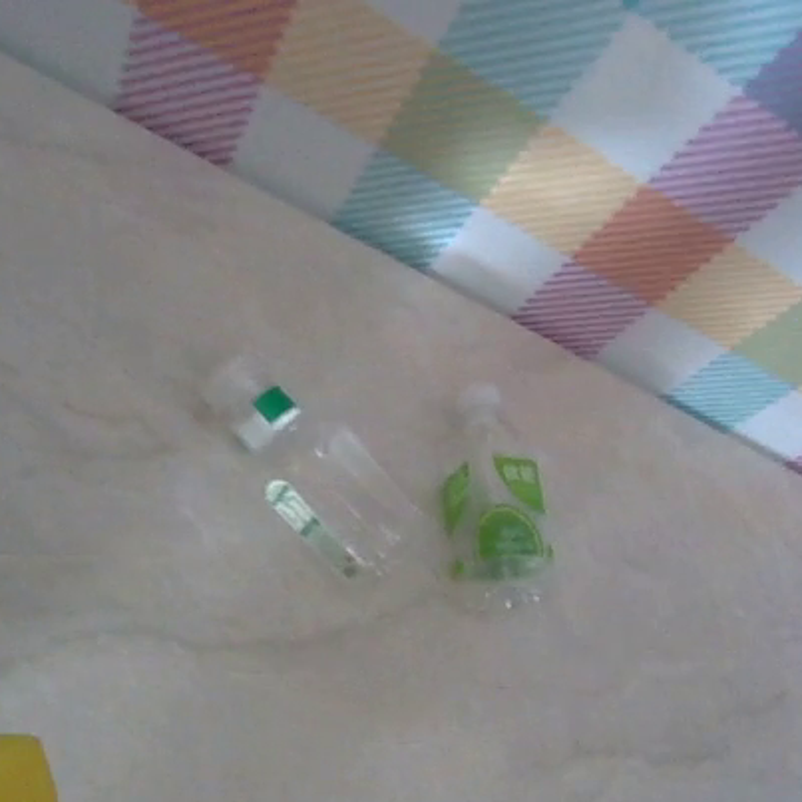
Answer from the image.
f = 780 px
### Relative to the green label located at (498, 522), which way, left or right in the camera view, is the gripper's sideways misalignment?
Left

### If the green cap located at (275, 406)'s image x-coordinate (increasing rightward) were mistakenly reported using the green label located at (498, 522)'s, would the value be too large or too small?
Too large

